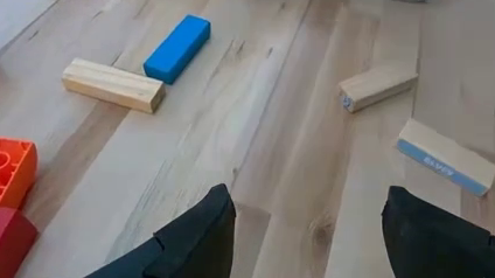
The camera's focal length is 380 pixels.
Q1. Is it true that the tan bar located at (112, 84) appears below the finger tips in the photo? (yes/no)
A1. No.

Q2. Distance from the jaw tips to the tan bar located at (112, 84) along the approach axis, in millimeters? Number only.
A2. 192

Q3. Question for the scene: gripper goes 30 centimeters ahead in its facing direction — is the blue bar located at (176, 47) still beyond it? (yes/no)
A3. No.

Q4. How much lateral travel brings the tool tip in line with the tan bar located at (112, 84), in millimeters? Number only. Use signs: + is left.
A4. 134

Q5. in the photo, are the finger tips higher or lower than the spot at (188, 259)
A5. Higher.

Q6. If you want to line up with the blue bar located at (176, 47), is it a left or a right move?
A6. left

